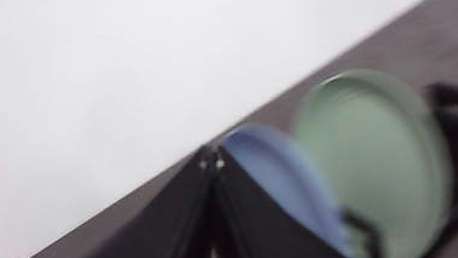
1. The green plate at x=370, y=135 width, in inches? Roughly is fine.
about 7 in
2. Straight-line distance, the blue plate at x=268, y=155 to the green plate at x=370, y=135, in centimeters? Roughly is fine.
about 13 cm
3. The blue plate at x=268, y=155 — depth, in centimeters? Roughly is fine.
about 51 cm
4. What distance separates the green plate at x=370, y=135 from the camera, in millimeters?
about 565 mm
